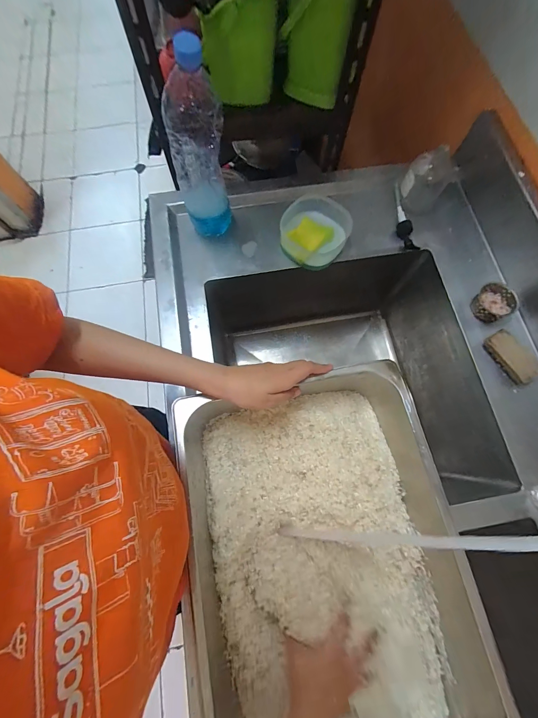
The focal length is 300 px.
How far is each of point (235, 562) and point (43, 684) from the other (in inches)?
11.21

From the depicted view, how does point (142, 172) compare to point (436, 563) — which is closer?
point (436, 563)

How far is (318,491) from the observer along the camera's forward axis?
1.363 feet

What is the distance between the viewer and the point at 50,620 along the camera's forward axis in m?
0.166

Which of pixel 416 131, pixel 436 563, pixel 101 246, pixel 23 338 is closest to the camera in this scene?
pixel 23 338

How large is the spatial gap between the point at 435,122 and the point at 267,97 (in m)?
0.463

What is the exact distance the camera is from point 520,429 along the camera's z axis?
551 millimetres

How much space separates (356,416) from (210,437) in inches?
9.30

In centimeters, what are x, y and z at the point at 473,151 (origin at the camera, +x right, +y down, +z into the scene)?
(42.6, -43.2, 62.0)

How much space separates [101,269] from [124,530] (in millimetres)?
1637

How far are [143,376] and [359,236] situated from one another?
538mm

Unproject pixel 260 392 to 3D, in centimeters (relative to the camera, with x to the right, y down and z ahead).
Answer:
(-1.1, 4.3, 38.3)

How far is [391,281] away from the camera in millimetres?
748

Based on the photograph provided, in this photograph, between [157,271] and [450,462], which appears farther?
[450,462]

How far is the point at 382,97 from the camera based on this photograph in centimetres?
69.6

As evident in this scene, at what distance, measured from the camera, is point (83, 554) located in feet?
0.623

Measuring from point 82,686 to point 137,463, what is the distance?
13.6 centimetres

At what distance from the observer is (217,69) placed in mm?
591

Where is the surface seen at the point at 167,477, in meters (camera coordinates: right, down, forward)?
(-0.110, 0.129, 0.325)

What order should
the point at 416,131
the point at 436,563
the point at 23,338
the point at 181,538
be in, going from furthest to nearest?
the point at 416,131
the point at 436,563
the point at 181,538
the point at 23,338

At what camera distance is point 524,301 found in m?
0.592

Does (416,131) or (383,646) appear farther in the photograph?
(416,131)

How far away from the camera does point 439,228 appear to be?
647 millimetres
